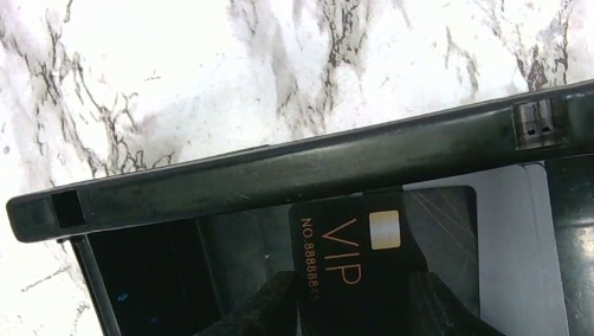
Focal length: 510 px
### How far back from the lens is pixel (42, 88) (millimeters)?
About 213 millimeters.

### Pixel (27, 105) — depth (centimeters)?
About 21.8 centimeters.

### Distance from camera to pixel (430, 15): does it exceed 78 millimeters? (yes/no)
Yes.

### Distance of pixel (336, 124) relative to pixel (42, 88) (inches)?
About 4.7 inches.

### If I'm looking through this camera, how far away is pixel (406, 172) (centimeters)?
About 8.7 centimeters.

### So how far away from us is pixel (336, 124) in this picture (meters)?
About 0.166 meters.

